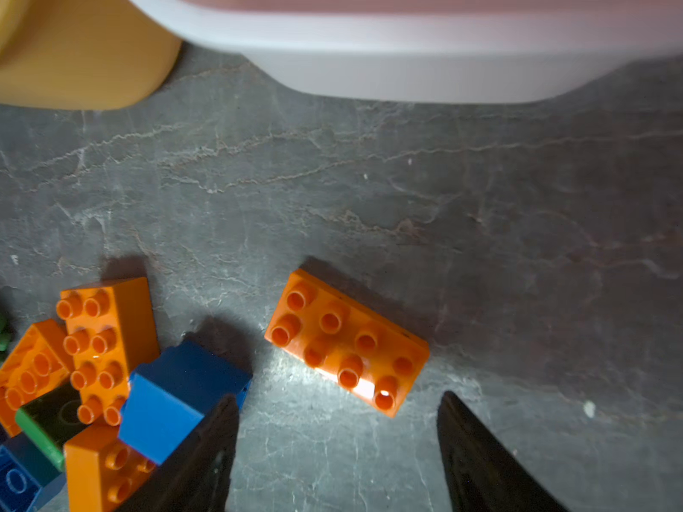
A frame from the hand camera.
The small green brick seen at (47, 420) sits 14.7 centimeters from the gripper's fingertips.
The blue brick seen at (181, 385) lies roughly 6.9 centimeters from the fingertips.
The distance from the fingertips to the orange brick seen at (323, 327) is 3.0 centimeters.
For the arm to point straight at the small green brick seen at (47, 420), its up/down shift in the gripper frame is 4.5 centimeters down.
